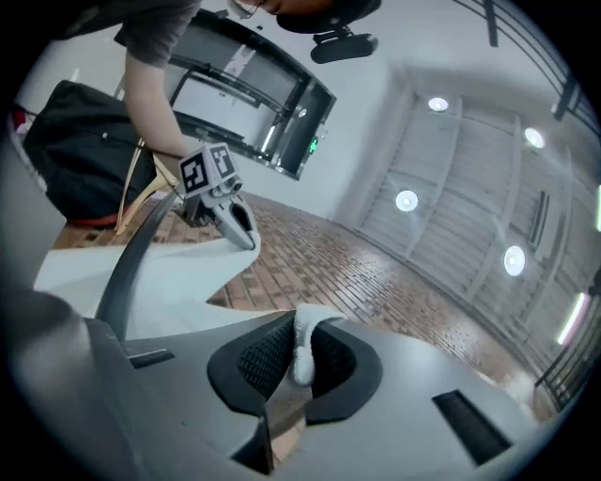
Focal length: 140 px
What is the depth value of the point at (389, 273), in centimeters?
I'd say 133.7 cm.
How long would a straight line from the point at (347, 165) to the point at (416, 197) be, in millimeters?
They're about 1825 mm apart.
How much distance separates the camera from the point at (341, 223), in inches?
Estimated at 164.1 in.
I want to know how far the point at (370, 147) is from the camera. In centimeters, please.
About 338.8 cm.
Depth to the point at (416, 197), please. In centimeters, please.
264.3 cm or so.
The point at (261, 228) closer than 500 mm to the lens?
nope
